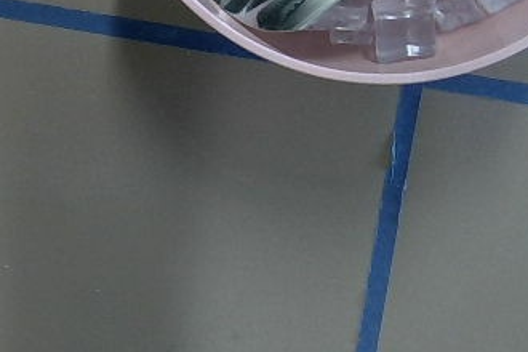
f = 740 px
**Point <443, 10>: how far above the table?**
about 45 millimeters

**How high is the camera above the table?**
about 362 millimeters

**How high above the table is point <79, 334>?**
about 0 millimeters

